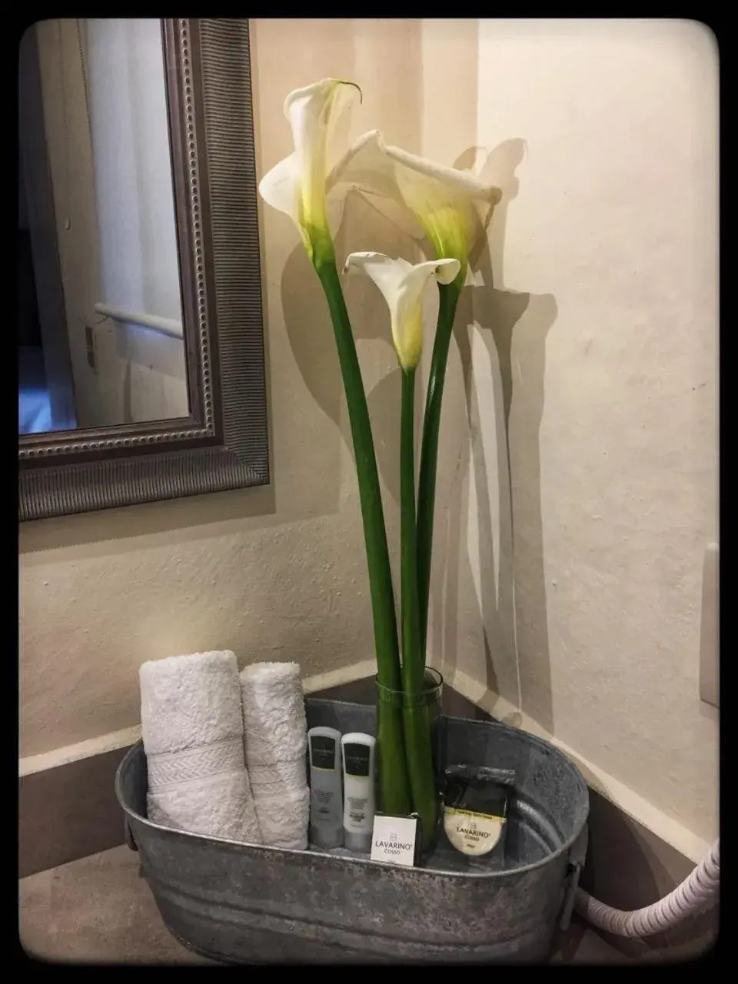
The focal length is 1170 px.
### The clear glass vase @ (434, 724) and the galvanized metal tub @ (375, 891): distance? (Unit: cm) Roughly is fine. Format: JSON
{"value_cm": 20}

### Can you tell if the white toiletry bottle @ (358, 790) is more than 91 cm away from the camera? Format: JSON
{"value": true}

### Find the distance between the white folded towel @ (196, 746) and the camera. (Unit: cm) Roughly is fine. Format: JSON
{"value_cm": 112}

